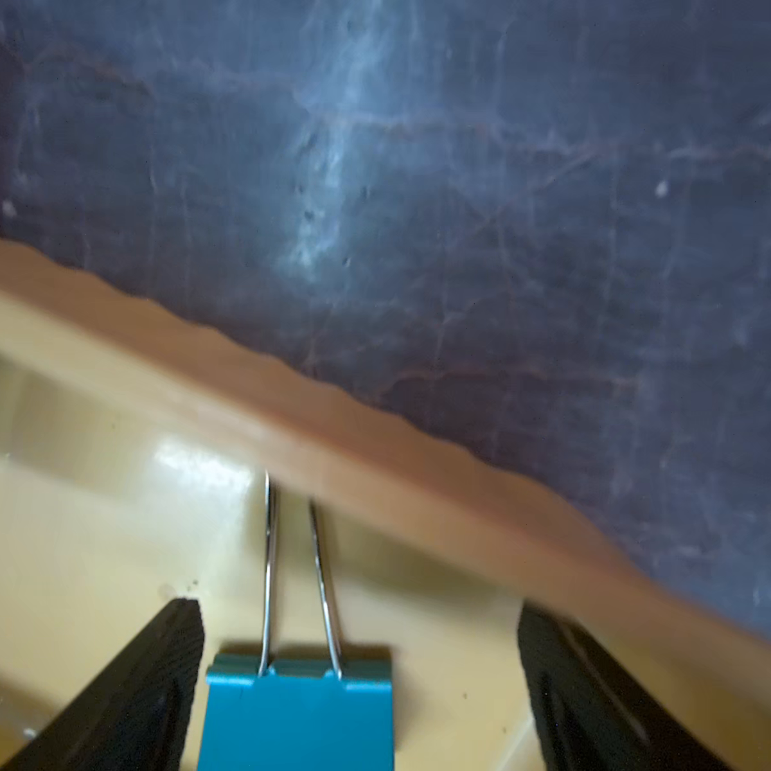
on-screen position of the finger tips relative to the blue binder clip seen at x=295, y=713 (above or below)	above
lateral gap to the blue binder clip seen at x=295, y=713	1.6cm to the left
